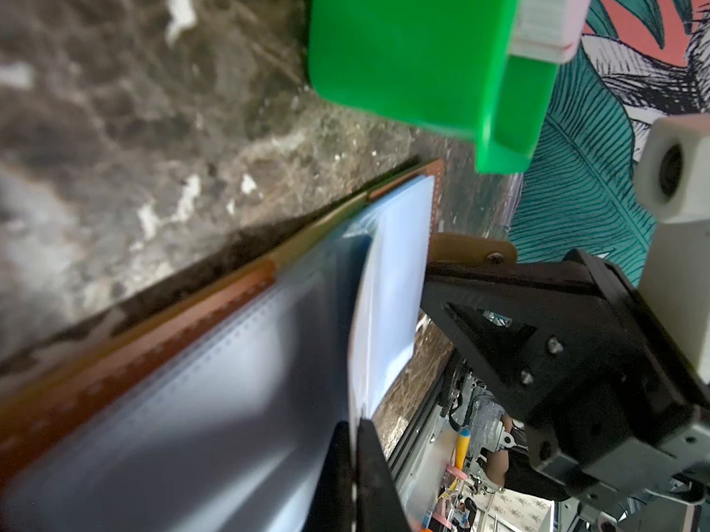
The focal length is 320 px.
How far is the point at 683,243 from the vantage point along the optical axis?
0.12 m

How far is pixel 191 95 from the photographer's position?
0.161 feet

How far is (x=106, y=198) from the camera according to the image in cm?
4.4

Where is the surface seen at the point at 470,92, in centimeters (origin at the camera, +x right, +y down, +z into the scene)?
(1.6, -2.2, 4.3)

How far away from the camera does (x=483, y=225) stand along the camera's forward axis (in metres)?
0.32

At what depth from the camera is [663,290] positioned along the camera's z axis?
138mm

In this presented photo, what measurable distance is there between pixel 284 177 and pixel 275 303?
1.03 inches

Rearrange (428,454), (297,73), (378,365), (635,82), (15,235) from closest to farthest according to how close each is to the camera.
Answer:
(15,235), (297,73), (378,365), (428,454), (635,82)

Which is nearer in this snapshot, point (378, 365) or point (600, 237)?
point (378, 365)

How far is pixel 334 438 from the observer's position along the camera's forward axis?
86 mm

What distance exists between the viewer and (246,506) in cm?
8.1

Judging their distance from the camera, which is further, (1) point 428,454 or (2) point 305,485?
(1) point 428,454

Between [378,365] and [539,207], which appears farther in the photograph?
[539,207]

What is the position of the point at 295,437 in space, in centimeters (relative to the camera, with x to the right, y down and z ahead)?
(-1.7, 4.5, 9.3)

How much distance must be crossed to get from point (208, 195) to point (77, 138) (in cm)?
2.0

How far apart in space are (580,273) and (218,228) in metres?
0.16

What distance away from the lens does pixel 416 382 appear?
24.6 centimetres

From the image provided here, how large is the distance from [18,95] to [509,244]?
0.18m

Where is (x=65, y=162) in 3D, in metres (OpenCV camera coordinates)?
(-0.036, -0.012, 0.039)

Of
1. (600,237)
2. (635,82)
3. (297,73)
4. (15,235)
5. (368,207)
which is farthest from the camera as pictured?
(600,237)

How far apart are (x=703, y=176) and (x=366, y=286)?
11.1 cm

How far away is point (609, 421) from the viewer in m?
0.13
